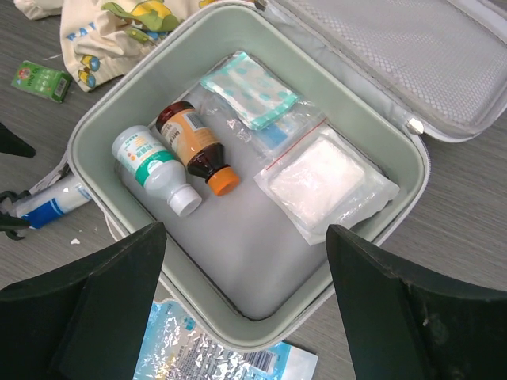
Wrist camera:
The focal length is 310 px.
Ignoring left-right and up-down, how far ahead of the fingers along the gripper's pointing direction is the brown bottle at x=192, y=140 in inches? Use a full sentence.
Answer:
Along the gripper's pointing direction, the brown bottle at x=192, y=140 lies ahead of the fingertips by 6 inches.
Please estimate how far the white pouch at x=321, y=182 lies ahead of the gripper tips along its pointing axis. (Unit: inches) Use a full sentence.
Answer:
The fingertips would draw even with the white pouch at x=321, y=182 after a forward move of 5 inches.
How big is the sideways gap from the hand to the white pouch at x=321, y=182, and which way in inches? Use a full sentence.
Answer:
To line the gripper up with the white pouch at x=321, y=182, it needs to move 3 inches right.
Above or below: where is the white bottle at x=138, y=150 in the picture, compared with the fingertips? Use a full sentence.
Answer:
The white bottle at x=138, y=150 appears above the fingertips in the picture.
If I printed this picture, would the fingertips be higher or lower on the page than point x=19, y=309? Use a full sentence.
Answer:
In the picture, the fingertips appear higher than point x=19, y=309.
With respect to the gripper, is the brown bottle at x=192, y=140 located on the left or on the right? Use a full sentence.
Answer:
Compared with the jaws, the brown bottle at x=192, y=140 is off to the left.
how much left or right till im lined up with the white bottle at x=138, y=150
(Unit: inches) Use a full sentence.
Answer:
Laterally, the white bottle at x=138, y=150 lies away from the gripper tips by 4 inches left.
